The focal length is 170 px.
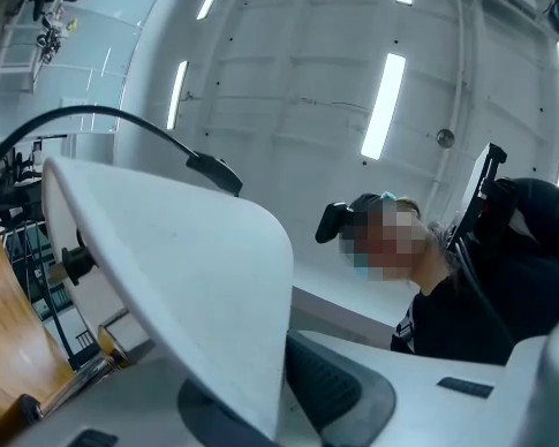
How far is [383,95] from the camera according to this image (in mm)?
1254

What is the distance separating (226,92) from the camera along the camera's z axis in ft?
8.667

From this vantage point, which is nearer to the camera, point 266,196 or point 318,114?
point 318,114

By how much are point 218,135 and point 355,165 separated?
2312 millimetres

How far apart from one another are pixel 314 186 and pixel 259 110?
4.830ft

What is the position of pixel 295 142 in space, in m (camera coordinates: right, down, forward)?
(0.224, -1.181, 2.434)

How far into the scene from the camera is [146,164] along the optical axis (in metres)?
3.119

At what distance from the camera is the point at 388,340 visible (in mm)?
1237

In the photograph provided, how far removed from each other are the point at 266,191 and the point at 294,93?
149.9 centimetres

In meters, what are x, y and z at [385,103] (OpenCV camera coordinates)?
(0.917, -1.104, 1.265)

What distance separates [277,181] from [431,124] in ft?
7.253

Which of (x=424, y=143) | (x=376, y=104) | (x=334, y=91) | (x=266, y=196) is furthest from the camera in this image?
(x=266, y=196)

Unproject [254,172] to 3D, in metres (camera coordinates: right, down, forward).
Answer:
(-0.409, -0.831, 2.784)

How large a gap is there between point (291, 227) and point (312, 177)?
0.805m

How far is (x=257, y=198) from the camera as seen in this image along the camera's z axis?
2.842 meters

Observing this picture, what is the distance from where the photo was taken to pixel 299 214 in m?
2.630

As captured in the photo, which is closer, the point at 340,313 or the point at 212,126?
the point at 340,313

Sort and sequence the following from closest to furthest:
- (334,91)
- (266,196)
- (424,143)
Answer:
(424,143), (334,91), (266,196)

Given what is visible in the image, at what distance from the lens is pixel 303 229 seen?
101.42 inches

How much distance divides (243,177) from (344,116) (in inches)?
69.42

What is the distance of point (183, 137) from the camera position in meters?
2.894

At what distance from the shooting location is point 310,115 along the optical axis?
225.7 centimetres
